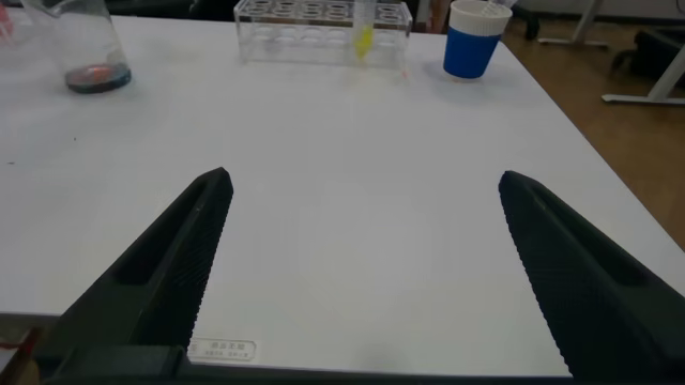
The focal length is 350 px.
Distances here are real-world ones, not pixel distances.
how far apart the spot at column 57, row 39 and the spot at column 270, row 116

24.0 centimetres

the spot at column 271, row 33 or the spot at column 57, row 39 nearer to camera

The spot at column 57, row 39

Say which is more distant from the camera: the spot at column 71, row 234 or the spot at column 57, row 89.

The spot at column 57, row 89

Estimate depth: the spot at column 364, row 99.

44.4 centimetres

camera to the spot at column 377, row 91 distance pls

46.3 centimetres

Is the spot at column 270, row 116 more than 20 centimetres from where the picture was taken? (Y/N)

Y

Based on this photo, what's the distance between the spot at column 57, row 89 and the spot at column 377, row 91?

40.4 centimetres

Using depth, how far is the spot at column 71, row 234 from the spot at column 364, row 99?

33.6 centimetres

